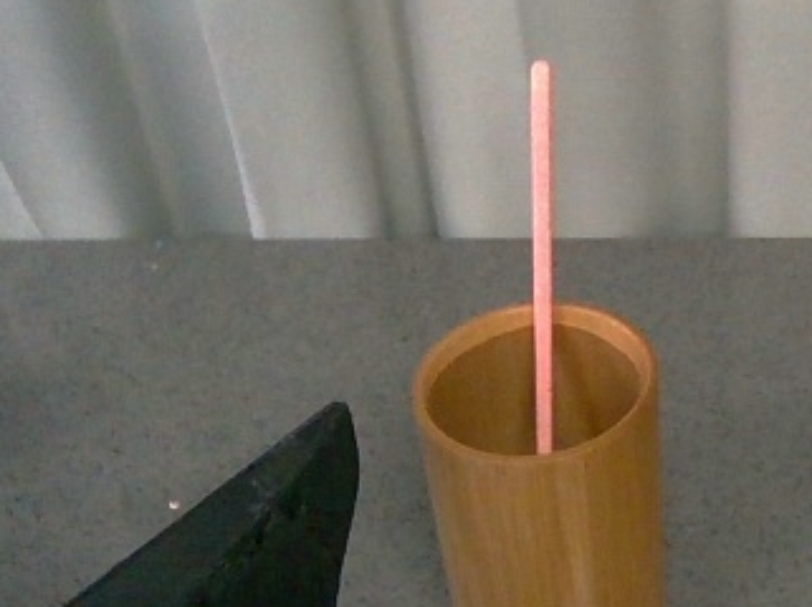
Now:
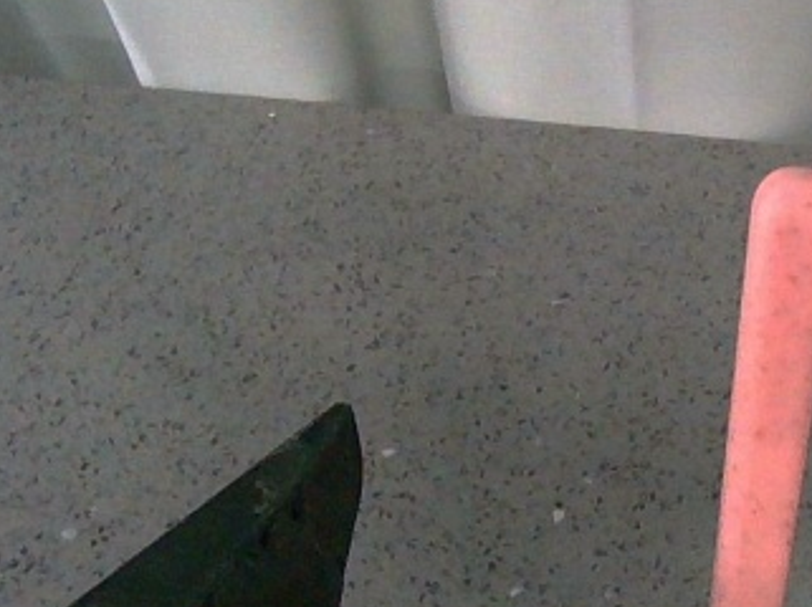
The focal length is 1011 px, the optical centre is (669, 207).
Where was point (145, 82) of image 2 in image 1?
[257, 234]
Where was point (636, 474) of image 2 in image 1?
hidden
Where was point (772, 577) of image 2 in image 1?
[545, 165]
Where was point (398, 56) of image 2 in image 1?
[407, 208]
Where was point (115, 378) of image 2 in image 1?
[254, 358]
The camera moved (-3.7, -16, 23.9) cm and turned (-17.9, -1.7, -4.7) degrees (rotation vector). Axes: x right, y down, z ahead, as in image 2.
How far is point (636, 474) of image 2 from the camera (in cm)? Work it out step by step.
In image 1: hidden, so can't triangulate
Depth ≈ 29.0 cm
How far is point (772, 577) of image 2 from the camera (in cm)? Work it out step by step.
In image 1: (545, 165)
Lens distortion: small
Without the rotation = (545, 165) rotated by (17.9, 1.7, 4.7) degrees = (586, -175)
Shift in y = -175 - 577 = -752 px
Pixels from centre = -175 - 207 = -382 px
Depth = (focal length · move down - pixels from centre · move ahead) / shift = (1011 · (-16) - (-382) · 23.9) / (-752) = (-16176 - (-9129.8)) / (-752) = -7046.2 / (-752) = 9.4 cm
